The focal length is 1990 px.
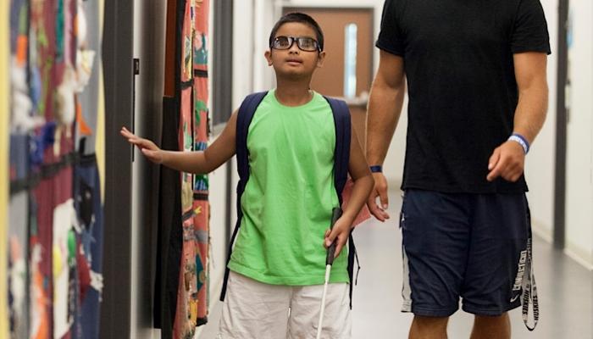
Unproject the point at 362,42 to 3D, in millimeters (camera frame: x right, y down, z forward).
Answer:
(829, -1599, 25102)

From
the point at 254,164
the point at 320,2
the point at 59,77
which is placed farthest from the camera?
the point at 320,2

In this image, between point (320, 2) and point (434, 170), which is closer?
point (434, 170)

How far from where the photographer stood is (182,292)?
247 inches

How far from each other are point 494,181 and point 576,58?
860cm

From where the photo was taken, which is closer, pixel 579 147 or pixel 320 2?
pixel 579 147

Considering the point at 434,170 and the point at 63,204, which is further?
the point at 434,170

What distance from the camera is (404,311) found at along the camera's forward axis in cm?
563

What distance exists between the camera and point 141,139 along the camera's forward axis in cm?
480

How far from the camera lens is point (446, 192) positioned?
17.7 ft

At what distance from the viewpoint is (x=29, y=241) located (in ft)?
10.1

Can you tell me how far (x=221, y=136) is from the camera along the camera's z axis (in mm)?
5163

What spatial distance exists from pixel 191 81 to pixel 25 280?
3484 millimetres

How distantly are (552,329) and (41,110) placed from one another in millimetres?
6073

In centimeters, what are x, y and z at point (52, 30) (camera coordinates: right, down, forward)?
(-40, -23, 328)

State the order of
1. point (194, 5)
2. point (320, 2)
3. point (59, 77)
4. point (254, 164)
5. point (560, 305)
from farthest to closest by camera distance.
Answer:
point (320, 2) > point (560, 305) > point (194, 5) > point (254, 164) > point (59, 77)

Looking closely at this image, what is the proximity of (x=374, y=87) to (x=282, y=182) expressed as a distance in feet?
3.27

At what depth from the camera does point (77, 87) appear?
3603 mm

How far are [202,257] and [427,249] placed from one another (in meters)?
1.71

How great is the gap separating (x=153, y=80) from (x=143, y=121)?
15.8 inches

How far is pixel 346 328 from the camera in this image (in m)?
5.02

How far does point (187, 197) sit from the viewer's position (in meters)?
6.51

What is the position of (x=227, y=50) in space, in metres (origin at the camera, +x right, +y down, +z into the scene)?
(-0.41, -0.70, 11.76)
